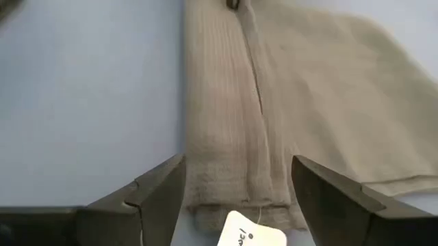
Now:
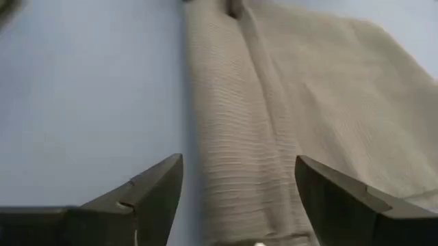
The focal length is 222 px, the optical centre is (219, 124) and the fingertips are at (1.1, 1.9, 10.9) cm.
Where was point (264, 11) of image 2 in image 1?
[263, 5]
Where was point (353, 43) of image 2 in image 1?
[352, 40]
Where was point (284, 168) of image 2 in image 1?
[273, 152]
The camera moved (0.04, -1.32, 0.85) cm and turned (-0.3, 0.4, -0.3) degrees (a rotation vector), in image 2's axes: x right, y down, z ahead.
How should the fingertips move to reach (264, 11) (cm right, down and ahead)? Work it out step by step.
In image 1: (263, 5)
Lens distortion: small
With the camera's turn undone = (263, 5) rotated by (0.3, -0.4, 0.3) degrees = (262, 4)
Shift in y = 4 - 11 = -7 px, too small to triangulate
Estimated depth ~ 24.6 cm
Right of the camera = (x - centre x) * depth / focal length = (264 - 219) * 24.6 / 222 = 5.0 cm
Down from the camera = (y - centre y) * depth / focal length = (11 - 124) * 24.6 / 222 = -12.5 cm
Offset = (right, down, depth) - fingertips = (5.0, -12.5, 24.6) - (1.1, 1.9, 10.9) = (3.9, -14.4, 13.7) cm
Is that point where the fingertips would close? no
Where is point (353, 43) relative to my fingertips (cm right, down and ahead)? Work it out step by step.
In image 1: (352, 40)
Lens distortion: small
With the camera's turn undone = (352, 40) rotated by (0.3, -0.4, 0.3) degrees = (351, 40)
Shift in y = 40 - 43 = -3 px, too small to triangulate
Estimated depth ~ 26.1 cm
Right of the camera ~ 15.9 cm
Down from the camera ~ -9.6 cm
Offset = (right, down, depth) - fingertips = (15.9, -9.6, 26.1) - (1.1, 1.9, 10.9) = (14.8, -11.5, 15.2) cm
Is that point where the fingertips would close? no
